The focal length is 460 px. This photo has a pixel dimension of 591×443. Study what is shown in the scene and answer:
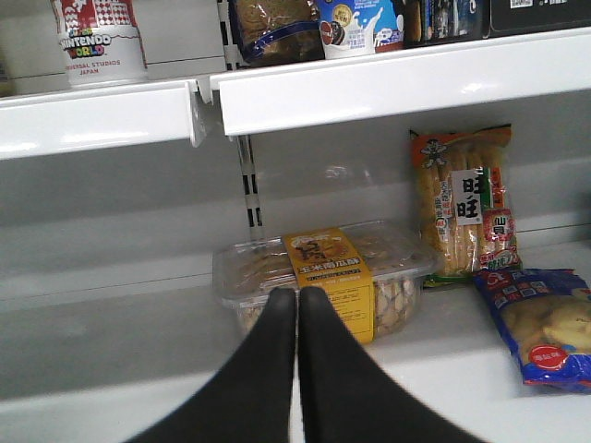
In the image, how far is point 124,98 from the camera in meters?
0.251

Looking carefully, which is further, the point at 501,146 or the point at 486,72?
the point at 501,146

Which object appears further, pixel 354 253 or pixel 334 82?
pixel 354 253

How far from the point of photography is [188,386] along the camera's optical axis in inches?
18.38

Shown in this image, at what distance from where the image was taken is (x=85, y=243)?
0.647 meters

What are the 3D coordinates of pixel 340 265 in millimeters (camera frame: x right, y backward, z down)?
(46, -472, 62)

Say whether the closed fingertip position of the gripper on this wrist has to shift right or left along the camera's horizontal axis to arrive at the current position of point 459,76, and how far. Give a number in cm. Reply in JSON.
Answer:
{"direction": "right", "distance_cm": 8.3}

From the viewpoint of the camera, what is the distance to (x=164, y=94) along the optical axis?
252 mm

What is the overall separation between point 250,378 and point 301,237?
1.584 feet

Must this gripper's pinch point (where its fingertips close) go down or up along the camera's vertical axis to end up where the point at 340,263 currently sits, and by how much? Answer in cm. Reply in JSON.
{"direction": "down", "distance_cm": 3.1}

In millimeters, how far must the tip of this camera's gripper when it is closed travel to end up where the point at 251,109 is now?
138

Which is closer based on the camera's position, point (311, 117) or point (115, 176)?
point (311, 117)

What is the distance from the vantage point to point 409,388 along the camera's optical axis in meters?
0.423

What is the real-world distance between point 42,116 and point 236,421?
242mm

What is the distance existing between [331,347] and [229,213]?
1.864ft

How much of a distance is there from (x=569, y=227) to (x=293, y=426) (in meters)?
0.522

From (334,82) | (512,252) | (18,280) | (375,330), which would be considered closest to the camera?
(334,82)

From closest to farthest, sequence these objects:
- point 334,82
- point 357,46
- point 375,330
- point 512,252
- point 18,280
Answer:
1. point 334,82
2. point 357,46
3. point 375,330
4. point 512,252
5. point 18,280

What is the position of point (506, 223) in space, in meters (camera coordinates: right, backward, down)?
(0.265, -0.580, 0.024)

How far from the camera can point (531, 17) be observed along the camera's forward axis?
0.868 feet

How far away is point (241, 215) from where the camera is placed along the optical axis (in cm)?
64.6

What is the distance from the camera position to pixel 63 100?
0.252m

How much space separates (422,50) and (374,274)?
0.261m

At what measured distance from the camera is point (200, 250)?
2.166 ft

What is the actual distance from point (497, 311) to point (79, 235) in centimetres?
54.3

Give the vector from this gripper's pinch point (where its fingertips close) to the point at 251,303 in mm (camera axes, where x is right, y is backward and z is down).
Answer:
(-44, -325, 66)

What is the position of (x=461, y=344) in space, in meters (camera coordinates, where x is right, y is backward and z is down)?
(0.170, -0.475, 0.145)
